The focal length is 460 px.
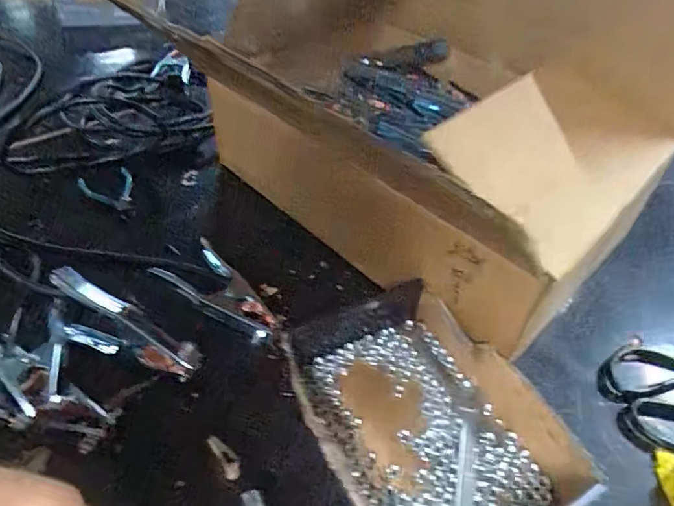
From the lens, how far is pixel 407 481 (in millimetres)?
406

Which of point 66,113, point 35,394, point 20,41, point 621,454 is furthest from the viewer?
point 20,41

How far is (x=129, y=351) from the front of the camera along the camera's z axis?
467 mm

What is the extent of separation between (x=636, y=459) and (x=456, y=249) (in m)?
0.263

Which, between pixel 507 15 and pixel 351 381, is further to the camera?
pixel 507 15

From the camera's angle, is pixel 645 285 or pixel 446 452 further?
pixel 645 285

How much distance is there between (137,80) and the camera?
0.865 m

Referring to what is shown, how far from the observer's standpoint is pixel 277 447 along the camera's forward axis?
42.4 cm

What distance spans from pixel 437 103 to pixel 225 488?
0.572m

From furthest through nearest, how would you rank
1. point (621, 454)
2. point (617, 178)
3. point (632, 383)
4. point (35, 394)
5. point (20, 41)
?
1. point (20, 41)
2. point (617, 178)
3. point (632, 383)
4. point (621, 454)
5. point (35, 394)

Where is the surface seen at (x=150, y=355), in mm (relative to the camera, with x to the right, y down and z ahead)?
(-188, 103, 463)

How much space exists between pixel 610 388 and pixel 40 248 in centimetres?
68.2

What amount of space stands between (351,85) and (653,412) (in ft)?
2.154

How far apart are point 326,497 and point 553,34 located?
2.060 feet

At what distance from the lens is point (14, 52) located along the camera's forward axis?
3.363 ft

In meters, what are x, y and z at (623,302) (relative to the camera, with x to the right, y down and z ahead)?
(0.354, 0.061, 0.569)

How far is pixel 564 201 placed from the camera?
593 mm

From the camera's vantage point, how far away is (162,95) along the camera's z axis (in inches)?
33.14

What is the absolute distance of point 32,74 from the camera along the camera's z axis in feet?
3.274

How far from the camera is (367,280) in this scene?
0.584 meters

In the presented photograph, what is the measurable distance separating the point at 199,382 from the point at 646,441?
446 mm

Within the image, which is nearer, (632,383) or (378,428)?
(378,428)

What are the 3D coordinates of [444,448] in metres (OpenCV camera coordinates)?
(0.100, 0.182, 0.427)
